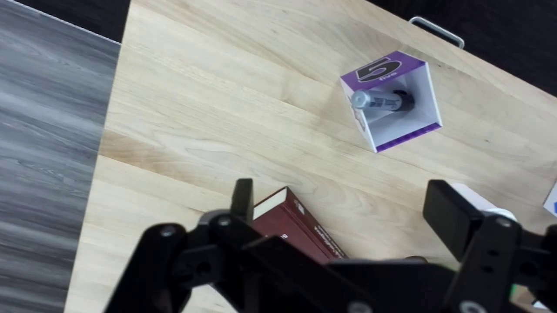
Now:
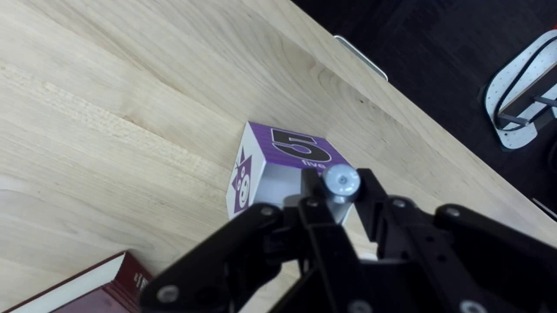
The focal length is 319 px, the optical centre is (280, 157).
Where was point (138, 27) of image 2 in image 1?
[290, 45]
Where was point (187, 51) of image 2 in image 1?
[318, 54]
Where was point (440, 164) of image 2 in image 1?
[514, 105]
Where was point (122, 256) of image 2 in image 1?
[285, 189]
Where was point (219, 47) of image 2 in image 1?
[337, 47]
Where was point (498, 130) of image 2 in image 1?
out of view
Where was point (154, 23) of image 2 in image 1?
[299, 41]
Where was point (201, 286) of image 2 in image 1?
on the gripper
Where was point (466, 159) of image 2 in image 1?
[538, 98]
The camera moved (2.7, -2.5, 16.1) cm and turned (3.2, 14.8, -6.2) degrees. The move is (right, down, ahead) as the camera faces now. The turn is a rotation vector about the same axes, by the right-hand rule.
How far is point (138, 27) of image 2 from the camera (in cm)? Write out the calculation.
In image 1: (290, 45)
Lens distortion: small
Without the rotation = (290, 45) rotated by (-3.2, -14.8, 6.2) degrees = (218, 60)
Shift in x = 218 - 138 = 80 px
Pixels from centre = 218 - 280 = -62 px
Depth = (focal length * move right - pixels from centre * move ahead) / shift = (319 * 2.7 - (-62) * 16.1) / 80 = (861.3 - (-998.2)) / 80 = 1859.5 / 80 = 23.2 cm
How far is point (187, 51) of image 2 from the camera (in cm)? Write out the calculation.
In image 1: (318, 54)
Lens distortion: small
Without the rotation = (318, 54) rotated by (-3.2, -14.8, 6.2) degrees = (245, 74)
Shift in x = 245 - 187 = 58 px
Pixels from centre = 245 - 280 = -35 px
Depth = (focal length * move right - pixels from centre * move ahead) / shift = (319 * 2.7 - (-35) * 16.1) / 58 = (861.3 - (-563.5)) / 58 = 1424.8 / 58 = 24.6 cm
